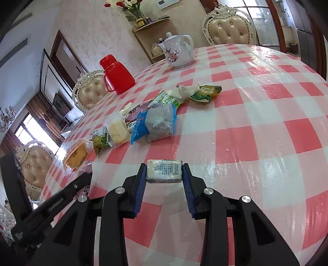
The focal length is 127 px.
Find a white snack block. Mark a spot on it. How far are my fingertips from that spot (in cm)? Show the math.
Where the fingertips would meet: pixel (165, 170), depth ~ 12.9 cm
White snack block: pixel (164, 171), depth ~ 11.9 cm
Ahead = object depth - fingertip depth = 11.9 - 12.9 = -1.0 cm
Right of the fingertips ~ -0.1 cm
Down from the fingertips ~ -0.2 cm
Straight-line distance = sqrt(ahead**2 + right**2 + down**2) = sqrt((-1.0)**2 + (-0.1)**2 + (-0.2)**2) = 1.0 cm
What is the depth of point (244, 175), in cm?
11.2
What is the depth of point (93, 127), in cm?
47.8
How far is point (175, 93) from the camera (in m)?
0.256
